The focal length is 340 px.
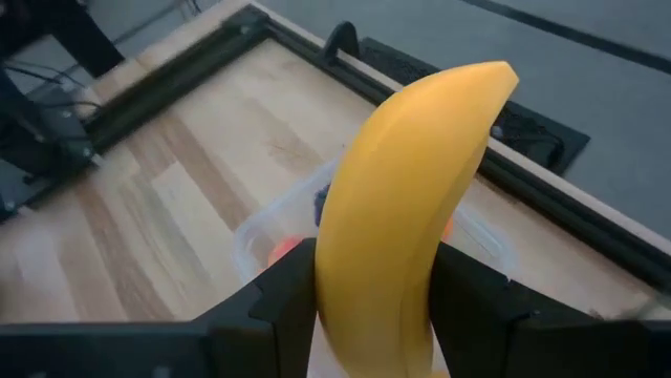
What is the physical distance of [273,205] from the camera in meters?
0.294

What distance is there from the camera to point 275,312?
0.062 meters

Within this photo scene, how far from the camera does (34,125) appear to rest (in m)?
0.410

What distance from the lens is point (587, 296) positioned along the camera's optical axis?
0.882 feet

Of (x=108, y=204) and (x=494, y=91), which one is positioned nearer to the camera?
(x=494, y=91)

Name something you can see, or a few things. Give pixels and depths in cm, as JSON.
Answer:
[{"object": "banana", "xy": [404, 200], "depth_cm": 7.6}]

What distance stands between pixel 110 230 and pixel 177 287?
0.430 ft

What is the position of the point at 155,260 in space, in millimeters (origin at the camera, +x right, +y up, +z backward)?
(-196, -77, -369)

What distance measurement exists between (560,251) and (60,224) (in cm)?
55.8

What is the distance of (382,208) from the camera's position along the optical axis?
0.077 m

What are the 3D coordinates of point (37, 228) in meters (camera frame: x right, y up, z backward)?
(-0.380, -0.048, -0.428)

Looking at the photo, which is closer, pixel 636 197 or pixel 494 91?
pixel 494 91

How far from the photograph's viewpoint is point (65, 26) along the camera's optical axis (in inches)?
27.46

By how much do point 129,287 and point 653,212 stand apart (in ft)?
4.822

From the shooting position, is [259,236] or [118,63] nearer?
[259,236]

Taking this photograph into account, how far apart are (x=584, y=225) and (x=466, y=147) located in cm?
28.0

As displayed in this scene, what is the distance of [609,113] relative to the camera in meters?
1.341

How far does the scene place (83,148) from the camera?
449 mm
